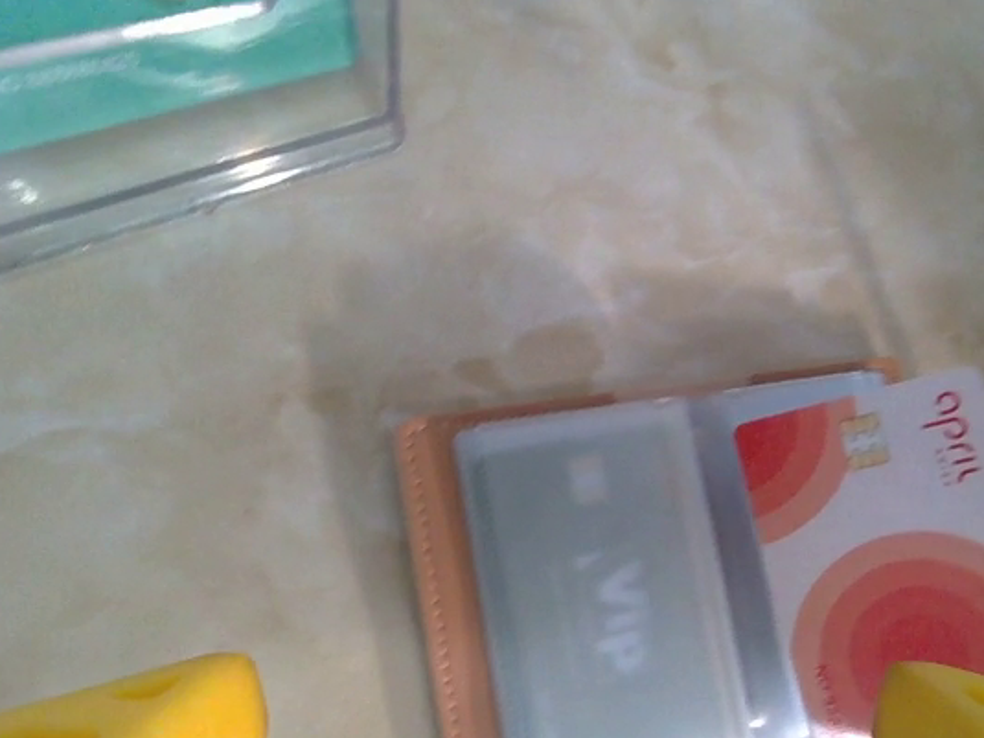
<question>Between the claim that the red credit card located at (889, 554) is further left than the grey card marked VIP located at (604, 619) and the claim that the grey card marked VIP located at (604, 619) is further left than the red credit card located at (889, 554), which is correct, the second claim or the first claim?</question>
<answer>The second claim</answer>
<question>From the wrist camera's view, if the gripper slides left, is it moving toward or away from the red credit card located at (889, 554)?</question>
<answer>Away from</answer>
